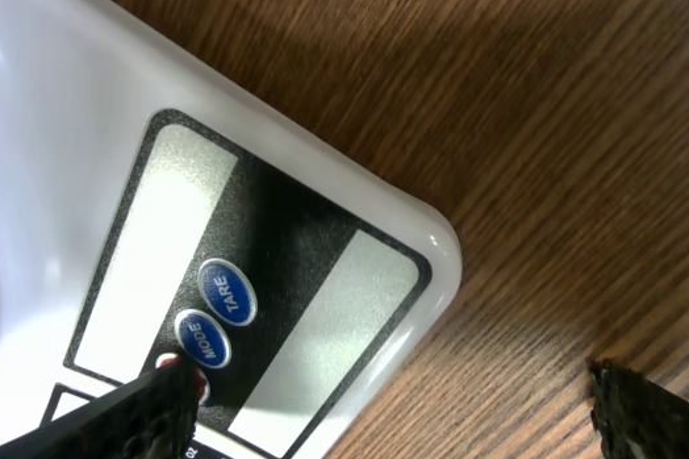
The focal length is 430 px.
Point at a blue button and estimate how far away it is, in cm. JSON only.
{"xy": [226, 291], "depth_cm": 8.5}
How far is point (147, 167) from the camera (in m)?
0.076
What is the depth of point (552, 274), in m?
0.092
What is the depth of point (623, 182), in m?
0.084
